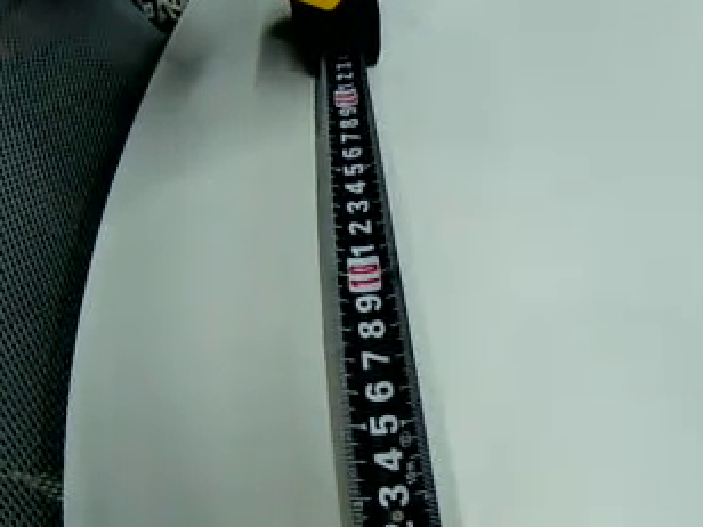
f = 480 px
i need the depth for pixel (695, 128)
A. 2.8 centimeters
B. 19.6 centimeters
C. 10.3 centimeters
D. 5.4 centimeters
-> B
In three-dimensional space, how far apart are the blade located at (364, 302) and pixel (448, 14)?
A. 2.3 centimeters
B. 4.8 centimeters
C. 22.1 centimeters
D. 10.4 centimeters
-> C
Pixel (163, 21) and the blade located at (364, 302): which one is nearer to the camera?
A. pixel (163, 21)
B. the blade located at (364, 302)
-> B
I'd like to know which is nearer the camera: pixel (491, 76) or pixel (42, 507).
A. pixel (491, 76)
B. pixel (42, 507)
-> B
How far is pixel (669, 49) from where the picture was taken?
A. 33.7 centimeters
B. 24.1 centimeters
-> B
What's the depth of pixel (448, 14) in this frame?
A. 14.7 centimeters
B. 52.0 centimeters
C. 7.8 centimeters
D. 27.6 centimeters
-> D
